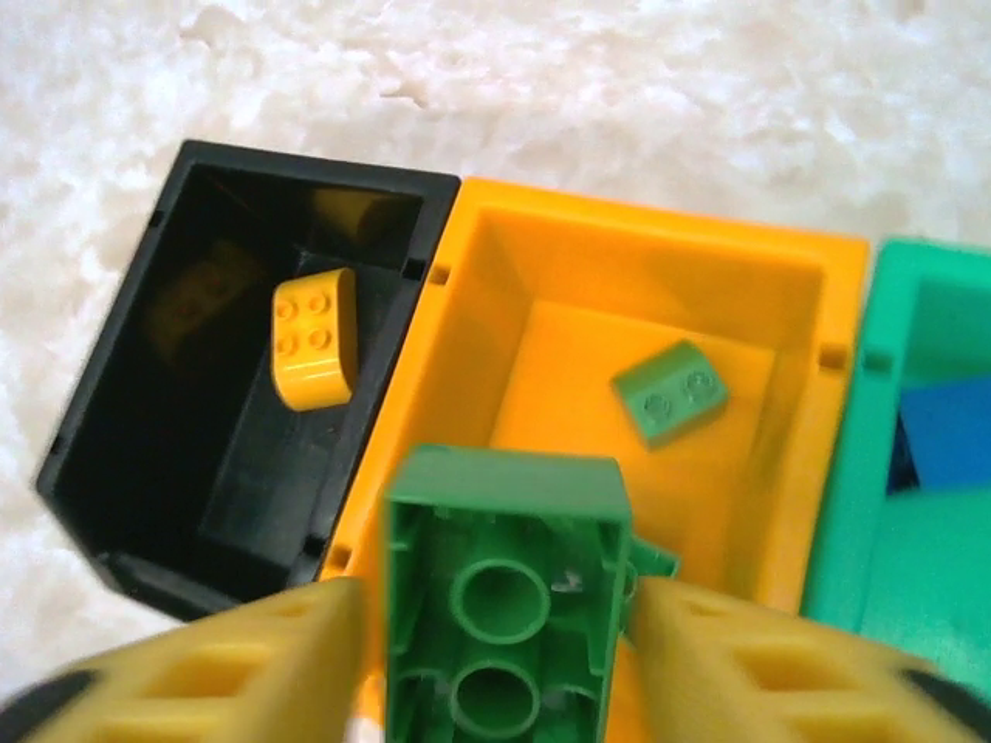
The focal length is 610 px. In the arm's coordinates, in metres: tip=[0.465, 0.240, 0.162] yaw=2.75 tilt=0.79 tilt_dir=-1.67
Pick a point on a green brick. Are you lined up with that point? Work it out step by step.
Green brick: pixel (504, 595)
Going straight down, the gripper lands at: (502, 607)
Offset right in the image ≈ -0.002 m
Offset up in the image ≈ 0.001 m
Image right, in the arm's axes = (cos(yaw), sin(yaw)) = (cos(2.75), sin(2.75)) = (-0.924, 0.382)
Image up, in the arm's axes = (-sin(yaw), cos(yaw)) = (-0.382, -0.924)
Move = offset right × image right + offset up × image up = -0.002 × (-0.924, 0.382) + 0.001 × (-0.382, -0.924) = (0.001, -0.002) m
Goal = tip + move = (0.465, 0.240) + (0.001, -0.002) = (0.466, 0.238) m
Distance to move = √(0.001² + (-0.002)²) = 0.002 m
Lined up (within 0.02 m)? 0.002 < 0.02, so yes
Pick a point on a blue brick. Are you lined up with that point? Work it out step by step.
Blue brick: pixel (948, 435)
Going straight down, the gripper lands at: (502, 607)
Offset right in the image ≈ 0.107 m
Offset up in the image ≈ 0.041 m
Image right, in the arm's axes = (cos(yaw), sin(yaw)) = (cos(2.75), sin(2.75)) = (-0.924, 0.382)
Image up, in the arm's axes = (-sin(yaw), cos(yaw)) = (-0.382, -0.924)
Move = offset right × image right + offset up × image up = 0.107 × (-0.924, 0.382) + 0.041 × (-0.382, -0.924) = (-0.115, 0.003) m
Goal = tip + move = (0.465, 0.240) + (-0.115, 0.003) = (0.350, 0.243) m
Distance to move = √((-0.115)² + 0.003²) = 0.115 m
Lined up (within 0.02 m)? 0.115 ≥ 0.02, so no
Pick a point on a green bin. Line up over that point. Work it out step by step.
Green bin: pixel (870, 466)
Going straight down, the gripper lands at: (502, 607)
Offset right in the image ≈ 0.073 m
Offset up in the image ≈ 0.027 m
Image right, in the arm's axes = (cos(yaw), sin(yaw)) = (cos(2.75), sin(2.75)) = (-0.924, 0.382)
Image up, in the arm's axes = (-sin(yaw), cos(yaw)) = (-0.382, -0.924)
Move = offset right × image right + offset up × image up = 0.073 × (-0.924, 0.382) + 0.027 × (-0.382, -0.924) = (-0.078, 0.003) m
Goal = tip + move = (0.465, 0.240) + (-0.078, 0.003) = (0.387, 0.243) m
Distance to move = √((-0.078)² + 0.003²) = 0.078 m
Lined up before the move (within 0.02 m)? 0.078 ≥ 0.02, so no
